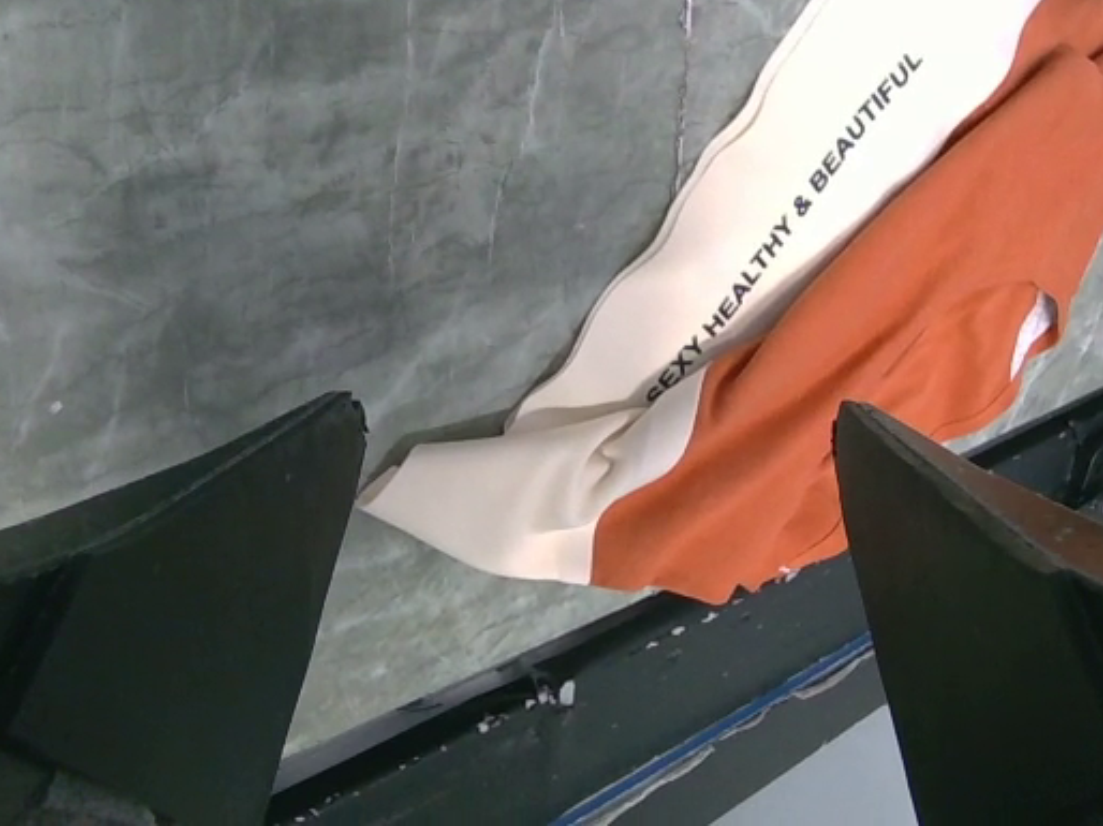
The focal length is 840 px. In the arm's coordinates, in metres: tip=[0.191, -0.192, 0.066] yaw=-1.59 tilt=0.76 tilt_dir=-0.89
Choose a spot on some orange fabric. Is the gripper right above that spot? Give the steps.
Orange fabric: at (906, 322)
Going straight down, the gripper lands at: (459, 309)
Offset right in the picture: about 0.146 m
Offset up in the picture: about -0.035 m
Picture right, in the arm's axes = (cos(yaw), sin(yaw)) = (cos(-1.59), sin(-1.59)) = (-0.019, -1.000)
Picture up, in the arm's axes = (-sin(yaw), cos(yaw)) = (1.000, -0.019)
Move = offset right * picture right + offset up * picture up = 0.146 * (-0.019, -1.000) + (-0.035) * (1.000, -0.019) = (-0.038, -0.145) m
Target = tip + move = (0.191, -0.192) + (-0.038, -0.145) = (0.153, -0.337) m
Length of the move = sqrt((-0.038)^2 + (-0.145)^2) = 0.150 m
Lined up (within 0.02 m)? 0.150 >= 0.02, so no
